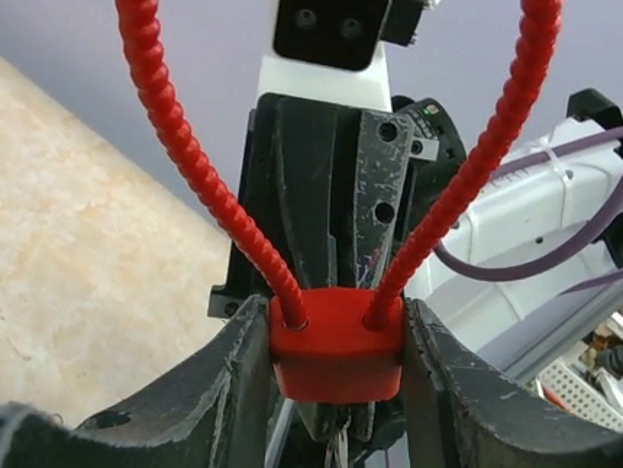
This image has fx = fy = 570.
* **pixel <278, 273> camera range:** 12.0 centimetres
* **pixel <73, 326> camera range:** 49.0 centimetres
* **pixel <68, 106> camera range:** 78.9 centimetres
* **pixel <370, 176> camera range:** 20.9 centimetres
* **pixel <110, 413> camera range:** 7.7 centimetres
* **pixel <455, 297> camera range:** 46.1 centimetres
